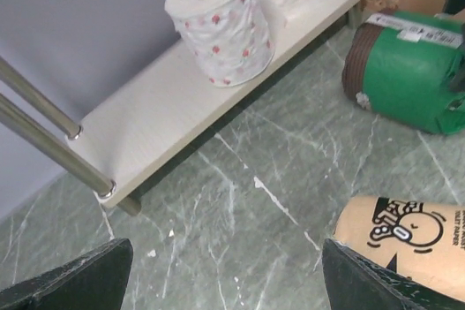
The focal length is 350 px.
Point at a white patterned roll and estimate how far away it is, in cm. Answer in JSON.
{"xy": [221, 25], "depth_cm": 40.7}
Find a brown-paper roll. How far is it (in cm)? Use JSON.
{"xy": [461, 251], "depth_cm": 26.2}
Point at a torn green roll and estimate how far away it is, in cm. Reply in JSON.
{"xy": [403, 60], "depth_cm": 36.4}
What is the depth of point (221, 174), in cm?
50.9
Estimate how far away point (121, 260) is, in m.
0.130
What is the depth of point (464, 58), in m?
0.340
